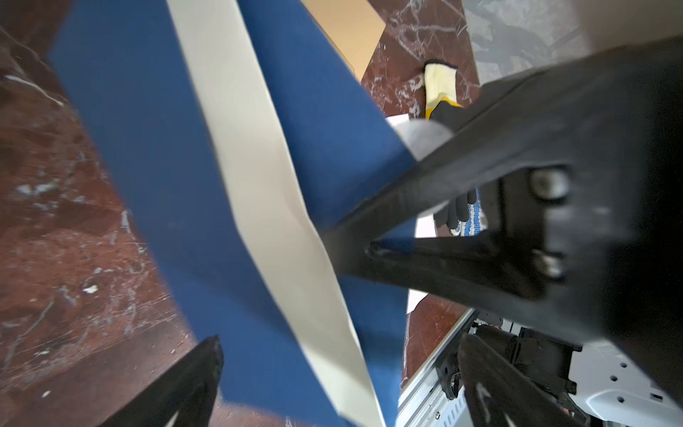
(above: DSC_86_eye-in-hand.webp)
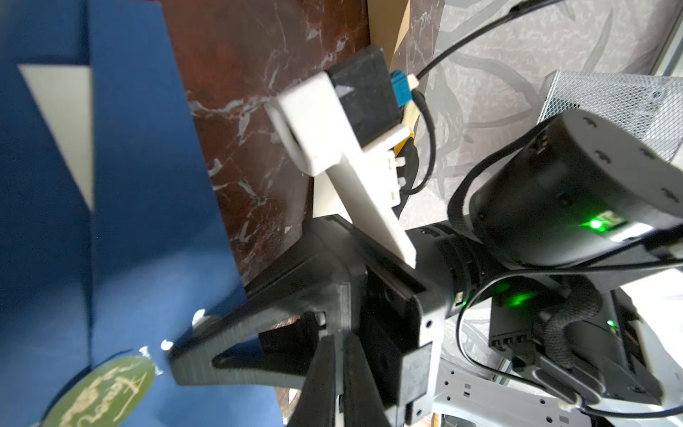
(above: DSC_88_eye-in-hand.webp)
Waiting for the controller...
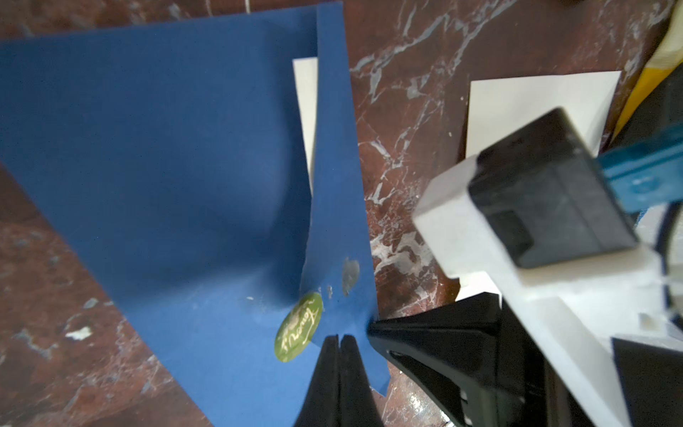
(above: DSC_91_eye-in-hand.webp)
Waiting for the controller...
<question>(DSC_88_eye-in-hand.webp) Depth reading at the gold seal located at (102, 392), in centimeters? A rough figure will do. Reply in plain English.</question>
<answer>Seen from the camera, the gold seal located at (102, 392) lies at a depth of 8 centimetres.</answer>
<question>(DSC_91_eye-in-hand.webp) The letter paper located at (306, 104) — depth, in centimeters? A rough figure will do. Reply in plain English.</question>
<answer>The letter paper located at (306, 104) sits 10 centimetres from the camera.</answer>
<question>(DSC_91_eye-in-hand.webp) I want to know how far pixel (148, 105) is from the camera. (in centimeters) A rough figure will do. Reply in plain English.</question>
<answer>The range from the camera to pixel (148, 105) is 8 centimetres.</answer>
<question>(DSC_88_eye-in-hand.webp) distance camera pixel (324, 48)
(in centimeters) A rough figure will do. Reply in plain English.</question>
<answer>Along the camera's viewing axis, pixel (324, 48) is 15 centimetres out.</answer>
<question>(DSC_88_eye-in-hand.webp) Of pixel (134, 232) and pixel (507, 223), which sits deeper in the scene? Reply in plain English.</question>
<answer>Comparing how far pixel (134, 232) and pixel (507, 223) are from the camera, the farther is pixel (507, 223).</answer>
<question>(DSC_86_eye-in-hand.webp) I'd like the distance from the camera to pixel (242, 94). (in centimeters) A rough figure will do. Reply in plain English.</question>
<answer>The range from the camera to pixel (242, 94) is 7 centimetres.</answer>
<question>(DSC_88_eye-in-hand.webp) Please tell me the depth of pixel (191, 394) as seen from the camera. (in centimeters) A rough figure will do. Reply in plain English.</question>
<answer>Relative to the camera, pixel (191, 394) sits at a depth of 12 centimetres.</answer>
